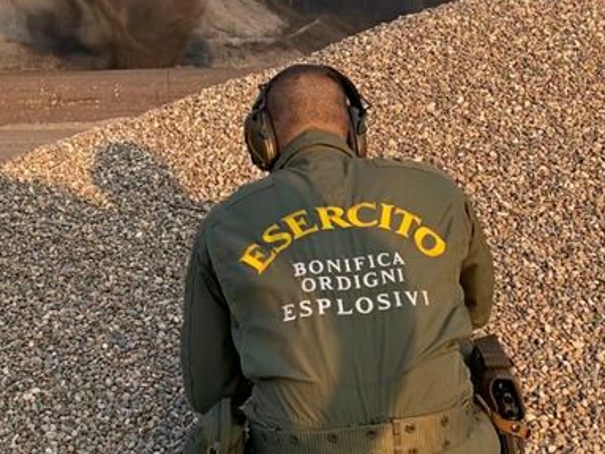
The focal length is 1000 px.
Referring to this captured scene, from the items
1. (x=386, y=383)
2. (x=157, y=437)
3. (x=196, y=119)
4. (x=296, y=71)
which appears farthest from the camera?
(x=196, y=119)

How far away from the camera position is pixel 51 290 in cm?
705

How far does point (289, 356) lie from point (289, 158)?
0.70 metres

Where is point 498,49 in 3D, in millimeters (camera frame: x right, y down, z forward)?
(1917, -1740, 9962)

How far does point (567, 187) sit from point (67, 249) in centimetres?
391

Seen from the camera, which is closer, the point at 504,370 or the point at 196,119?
the point at 504,370

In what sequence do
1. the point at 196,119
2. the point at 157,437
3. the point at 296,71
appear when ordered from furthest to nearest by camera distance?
the point at 196,119 → the point at 157,437 → the point at 296,71

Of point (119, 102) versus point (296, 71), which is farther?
point (119, 102)

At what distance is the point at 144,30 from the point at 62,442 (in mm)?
33692

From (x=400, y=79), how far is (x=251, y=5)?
45.1m

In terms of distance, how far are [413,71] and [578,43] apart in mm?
1662

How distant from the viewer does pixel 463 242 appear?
329 centimetres

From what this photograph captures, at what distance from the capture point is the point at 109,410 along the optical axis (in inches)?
230

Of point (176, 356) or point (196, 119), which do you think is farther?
point (196, 119)

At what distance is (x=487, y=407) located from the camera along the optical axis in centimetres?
353

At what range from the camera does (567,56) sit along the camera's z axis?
977 centimetres

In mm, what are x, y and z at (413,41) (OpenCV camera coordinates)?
(1122, -1885, 10262)

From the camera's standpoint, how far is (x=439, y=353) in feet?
10.1

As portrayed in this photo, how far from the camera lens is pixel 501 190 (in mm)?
7941

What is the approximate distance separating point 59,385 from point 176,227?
2.06 metres

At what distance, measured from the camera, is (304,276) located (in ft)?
9.79

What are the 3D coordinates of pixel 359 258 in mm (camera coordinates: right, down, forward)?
(169, 94, 3017)

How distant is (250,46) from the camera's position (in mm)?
45923
